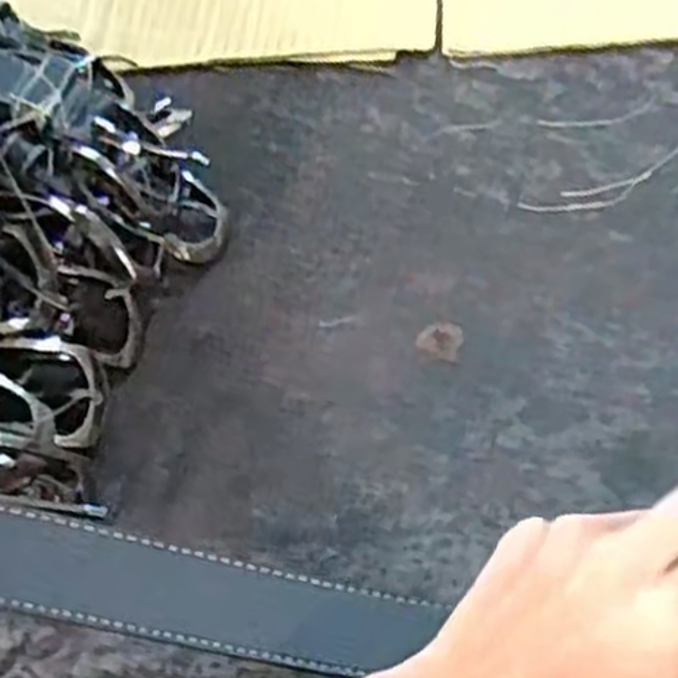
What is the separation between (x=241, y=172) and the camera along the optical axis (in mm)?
521

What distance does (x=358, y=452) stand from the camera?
1.330 ft

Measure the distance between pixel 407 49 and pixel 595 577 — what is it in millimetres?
366

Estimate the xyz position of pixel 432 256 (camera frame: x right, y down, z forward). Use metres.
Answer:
(0.043, -0.037, 0.470)

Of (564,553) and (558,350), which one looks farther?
(558,350)

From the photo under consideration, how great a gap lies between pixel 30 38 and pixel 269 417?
0.638 feet

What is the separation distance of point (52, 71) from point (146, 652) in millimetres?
234

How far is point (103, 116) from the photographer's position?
17.41 inches

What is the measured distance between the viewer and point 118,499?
40.3 cm

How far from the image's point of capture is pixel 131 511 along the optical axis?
39.9 centimetres

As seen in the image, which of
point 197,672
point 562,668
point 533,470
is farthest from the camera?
point 533,470

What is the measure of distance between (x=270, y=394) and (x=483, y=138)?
0.177 metres

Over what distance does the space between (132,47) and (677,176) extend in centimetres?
29.9

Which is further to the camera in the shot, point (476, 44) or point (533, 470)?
point (476, 44)

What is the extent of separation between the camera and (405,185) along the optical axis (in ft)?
1.649

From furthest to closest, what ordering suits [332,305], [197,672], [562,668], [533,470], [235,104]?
[235,104] → [332,305] → [533,470] → [197,672] → [562,668]

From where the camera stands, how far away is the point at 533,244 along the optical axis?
46.5cm

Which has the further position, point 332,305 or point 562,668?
point 332,305

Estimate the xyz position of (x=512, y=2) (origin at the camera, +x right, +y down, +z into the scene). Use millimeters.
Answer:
(98, -183, 588)

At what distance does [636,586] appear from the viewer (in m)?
0.269

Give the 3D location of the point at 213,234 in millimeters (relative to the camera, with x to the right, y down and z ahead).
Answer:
(-56, -46, 489)

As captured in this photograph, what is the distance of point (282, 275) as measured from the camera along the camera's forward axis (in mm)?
473
